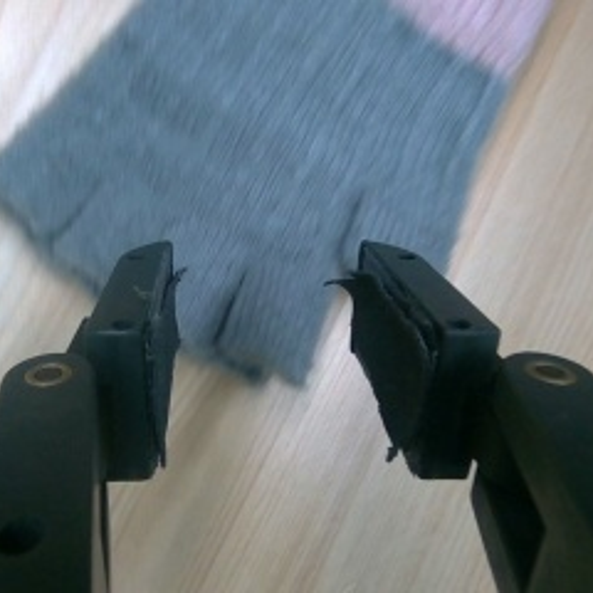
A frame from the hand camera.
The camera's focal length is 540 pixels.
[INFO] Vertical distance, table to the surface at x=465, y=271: 0.0 centimeters.
